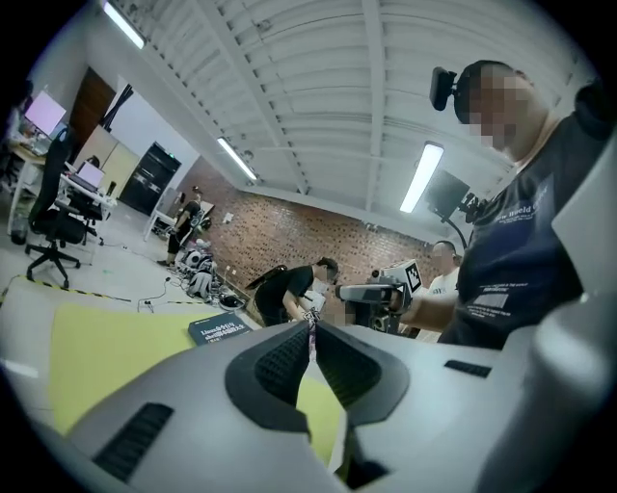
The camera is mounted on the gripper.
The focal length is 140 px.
distance from camera to the book seen at (221, 331)?
=> 0.39 m
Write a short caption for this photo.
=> Gripper's view of a busy robotics workshop
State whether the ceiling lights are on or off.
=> On
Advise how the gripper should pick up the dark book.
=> Grip it firmly by one edge
The spot at (401, 190) nearer to the lens than the spot at (410, 152)? (Y/N)
=> N
Estimate how far the spot at (410, 152) lies from the book seen at (221, 331) in the physical scene.
=> 2.44 m
At what distance from the camera does the spot at (265, 201) appear?
=> 3.66 m
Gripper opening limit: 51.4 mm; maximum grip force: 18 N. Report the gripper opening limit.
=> 51.4 mm
